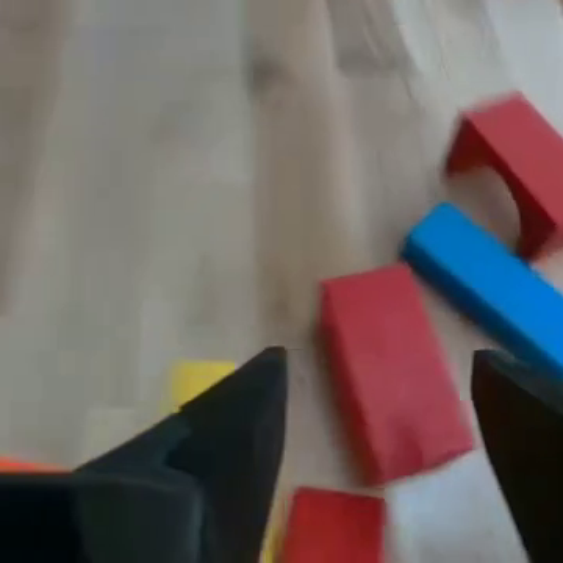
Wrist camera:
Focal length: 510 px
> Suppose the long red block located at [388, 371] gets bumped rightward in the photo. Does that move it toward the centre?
no
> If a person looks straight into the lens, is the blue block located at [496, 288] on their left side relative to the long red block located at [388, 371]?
yes
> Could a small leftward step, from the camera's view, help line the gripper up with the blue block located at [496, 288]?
no
